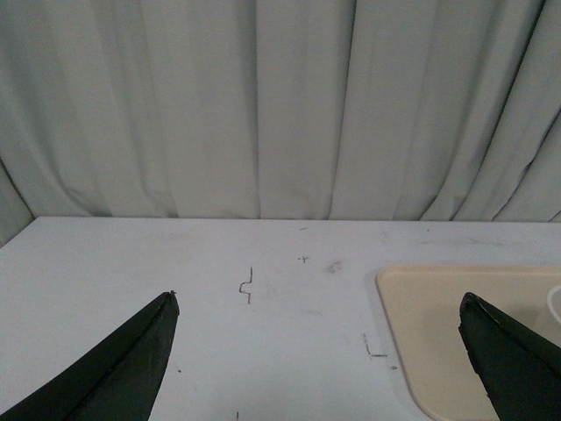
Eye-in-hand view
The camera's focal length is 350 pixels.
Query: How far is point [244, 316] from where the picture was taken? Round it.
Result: ~43 cm
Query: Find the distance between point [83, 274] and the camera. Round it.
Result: ~49 cm
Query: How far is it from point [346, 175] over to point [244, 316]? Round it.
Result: ~26 cm
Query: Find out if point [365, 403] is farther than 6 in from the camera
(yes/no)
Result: yes
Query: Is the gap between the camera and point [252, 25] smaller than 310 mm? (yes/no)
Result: no
